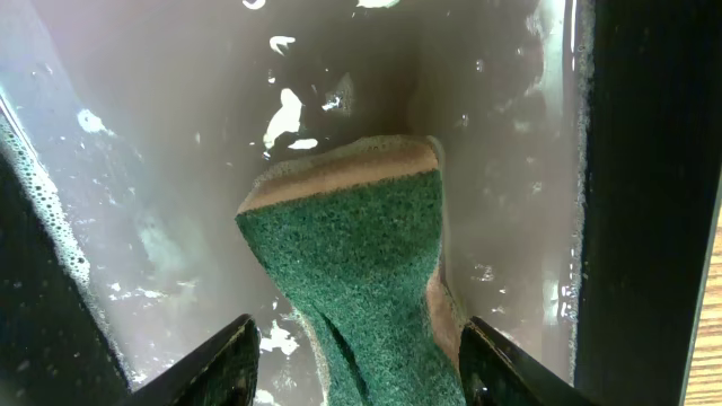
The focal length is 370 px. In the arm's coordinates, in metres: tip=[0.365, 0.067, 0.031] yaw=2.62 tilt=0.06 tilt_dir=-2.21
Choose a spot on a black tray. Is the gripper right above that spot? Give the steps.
Black tray: pixel (643, 169)
Spot straight below the gripper: (356, 335)
Gap right in the image ≈ 0.072 m
Gap up in the image ≈ 0.041 m
Image right, in the arm's axes = (cos(yaw), sin(yaw)) = (cos(2.62), sin(2.62)) = (-0.867, 0.498)
Image up, in the arm's axes = (-sin(yaw), cos(yaw)) = (-0.498, -0.867)
Move = gap right * image right + gap up * image up = 0.072 * (-0.867, 0.498) + 0.041 * (-0.498, -0.867) = (-0.083, 0.000) m
New position = tip + move = (0.365, 0.067) + (-0.083, 0.000) = (0.282, 0.067) m
Distance to move = sqrt((-0.083)^2 + 0.000^2) = 0.083 m
Lined up (within 0.02 m)? 0.083 >= 0.02, so no
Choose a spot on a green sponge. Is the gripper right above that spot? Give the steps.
Green sponge: pixel (351, 236)
Spot straight below the gripper: (356, 335)
Gap right in the image ≈ -0.001 m
Gap up in the image ≈ 0.028 m
Image right, in the arm's axes = (cos(yaw), sin(yaw)) = (cos(2.62), sin(2.62)) = (-0.867, 0.498)
Image up, in the arm's axes = (-sin(yaw), cos(yaw)) = (-0.498, -0.867)
Move = gap right * image right + gap up * image up = -0.001 * (-0.867, 0.498) + 0.028 * (-0.498, -0.867) = (-0.013, -0.025) m
New position = tip + move = (0.365, 0.067) + (-0.013, -0.025) = (0.352, 0.042) m
Distance to move = sqrt((-0.013)^2 + (-0.025)^2) = 0.028 m
Lined up (within 0.02 m)? 0.028 >= 0.02, so no
